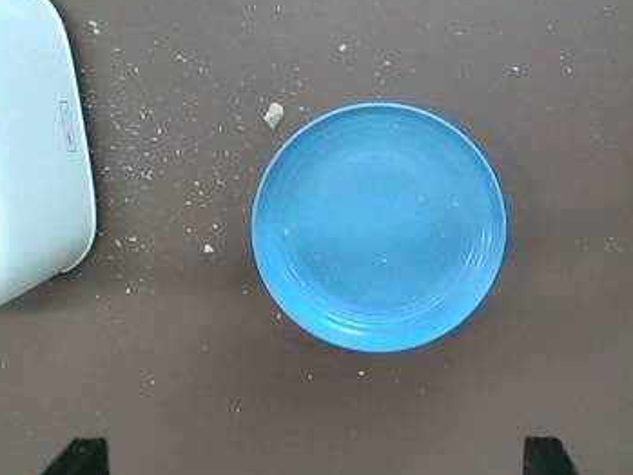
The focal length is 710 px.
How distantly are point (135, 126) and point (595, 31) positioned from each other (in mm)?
371

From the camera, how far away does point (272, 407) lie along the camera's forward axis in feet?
1.992

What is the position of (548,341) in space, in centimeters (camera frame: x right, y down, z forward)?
(19.3, 8.7, 58.0)

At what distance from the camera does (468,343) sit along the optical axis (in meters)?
0.585

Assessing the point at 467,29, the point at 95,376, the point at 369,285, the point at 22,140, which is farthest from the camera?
the point at 95,376

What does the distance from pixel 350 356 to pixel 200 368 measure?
0.126 meters

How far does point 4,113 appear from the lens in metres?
0.434

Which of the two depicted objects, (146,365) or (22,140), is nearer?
(22,140)

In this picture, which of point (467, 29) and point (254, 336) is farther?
point (254, 336)

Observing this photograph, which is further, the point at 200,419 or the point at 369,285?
the point at 200,419

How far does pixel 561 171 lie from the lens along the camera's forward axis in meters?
0.550

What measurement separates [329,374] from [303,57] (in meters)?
0.262

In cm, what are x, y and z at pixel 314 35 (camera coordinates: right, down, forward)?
(-0.1, -15.8, 54.0)

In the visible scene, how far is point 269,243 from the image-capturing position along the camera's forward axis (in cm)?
56.2

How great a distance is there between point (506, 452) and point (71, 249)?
15.43 inches

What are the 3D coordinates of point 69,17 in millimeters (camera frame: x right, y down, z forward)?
(-192, -172, 549)

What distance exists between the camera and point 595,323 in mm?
574

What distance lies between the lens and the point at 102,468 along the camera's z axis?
0.154 m

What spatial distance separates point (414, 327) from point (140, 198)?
0.244m

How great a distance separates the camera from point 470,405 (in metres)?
0.596

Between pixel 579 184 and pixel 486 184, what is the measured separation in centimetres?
8.1

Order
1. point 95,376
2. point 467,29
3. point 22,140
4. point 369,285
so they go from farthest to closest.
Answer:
point 95,376 → point 369,285 → point 467,29 → point 22,140

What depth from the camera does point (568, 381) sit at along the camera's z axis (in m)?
0.586
